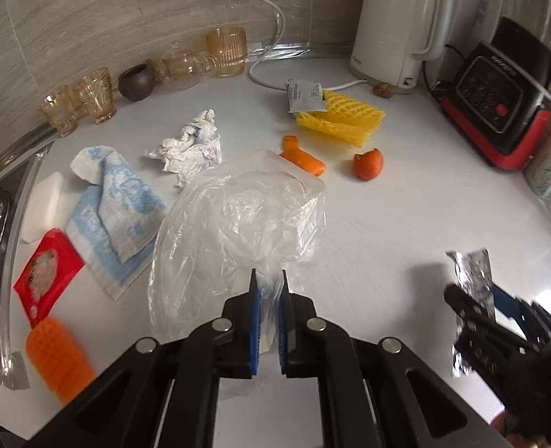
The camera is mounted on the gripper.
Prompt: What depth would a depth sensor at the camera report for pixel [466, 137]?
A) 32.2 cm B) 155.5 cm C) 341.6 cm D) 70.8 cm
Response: A

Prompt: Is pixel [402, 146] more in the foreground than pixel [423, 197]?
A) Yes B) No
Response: B

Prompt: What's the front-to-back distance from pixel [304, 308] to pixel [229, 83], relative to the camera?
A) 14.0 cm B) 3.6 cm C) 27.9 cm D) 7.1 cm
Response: C

